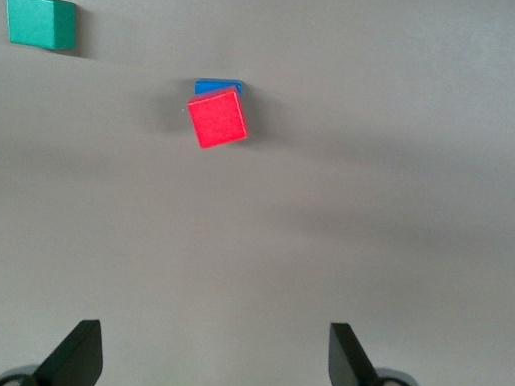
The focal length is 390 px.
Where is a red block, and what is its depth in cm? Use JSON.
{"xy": [216, 109], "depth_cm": 38.7}
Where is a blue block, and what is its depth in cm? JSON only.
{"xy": [203, 84], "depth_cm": 42.1}
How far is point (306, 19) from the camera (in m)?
0.436
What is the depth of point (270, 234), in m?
0.535
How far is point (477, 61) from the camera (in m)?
0.451
